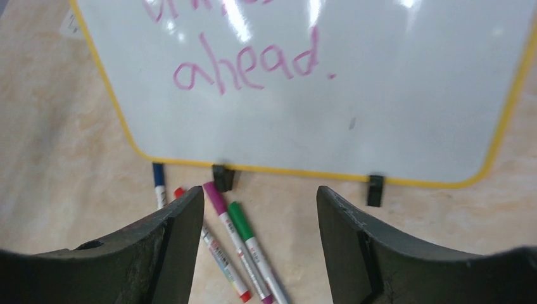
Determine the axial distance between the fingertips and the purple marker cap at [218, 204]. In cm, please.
6.8cm
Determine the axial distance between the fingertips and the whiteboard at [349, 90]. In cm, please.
8.9cm
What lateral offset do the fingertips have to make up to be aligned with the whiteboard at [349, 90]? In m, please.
0.066m right
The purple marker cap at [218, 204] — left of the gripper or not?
yes
